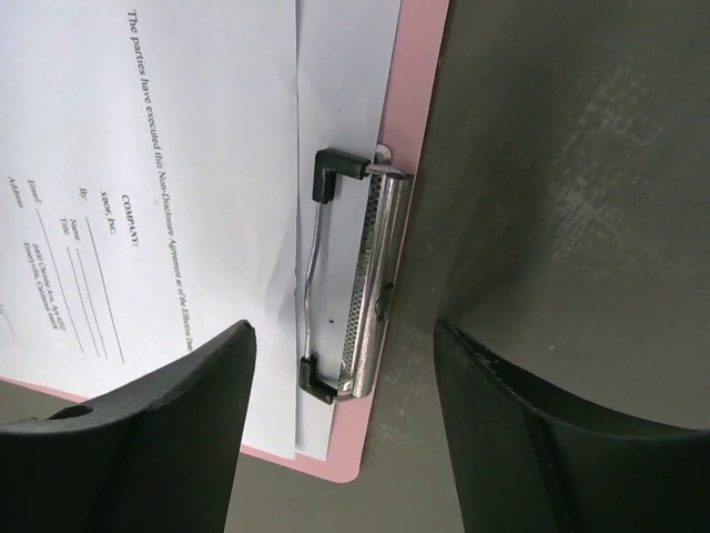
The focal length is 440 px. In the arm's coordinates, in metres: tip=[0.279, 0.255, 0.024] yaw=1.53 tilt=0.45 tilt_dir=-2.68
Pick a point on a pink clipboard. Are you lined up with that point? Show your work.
Pink clipboard: at (423, 17)
Spot straight below the gripper: (349, 317)
Error right in the picture: about 0.019 m
Error up in the picture: about 0.093 m
Picture right, in the arm's axes = (cos(yaw), sin(yaw)) = (cos(1.53), sin(1.53)) = (0.041, 0.999)
Picture up, in the arm's axes = (-sin(yaw), cos(yaw)) = (-0.999, 0.041)
Move = error right * picture right + error up * picture up = 0.019 * (0.041, 0.999) + 0.093 * (-0.999, 0.041) = (-0.092, 0.023) m
New position = tip + move = (0.279, 0.255) + (-0.092, 0.023) = (0.187, 0.278) m
Length of the move = sqrt((-0.092)^2 + 0.023^2) = 0.095 m
Lined up (within 0.02 m)? 0.095 >= 0.02, so no
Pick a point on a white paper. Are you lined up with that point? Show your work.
White paper: at (129, 261)
Spot straight below the gripper: (349, 317)
Error right in the picture: about -0.087 m
Error up in the picture: about 0.010 m
Picture right, in the arm's axes = (cos(yaw), sin(yaw)) = (cos(1.53), sin(1.53)) = (0.041, 0.999)
Picture up, in the arm's axes = (-sin(yaw), cos(yaw)) = (-0.999, 0.041)
Move = error right * picture right + error up * picture up = -0.087 * (0.041, 0.999) + 0.010 * (-0.999, 0.041) = (-0.014, -0.087) m
New position = tip + move = (0.279, 0.255) + (-0.014, -0.087) = (0.265, 0.168) m
Length of the move = sqrt((-0.014)^2 + (-0.087)^2) = 0.088 m
Lined up (within 0.02 m)? 0.088 >= 0.02, so no
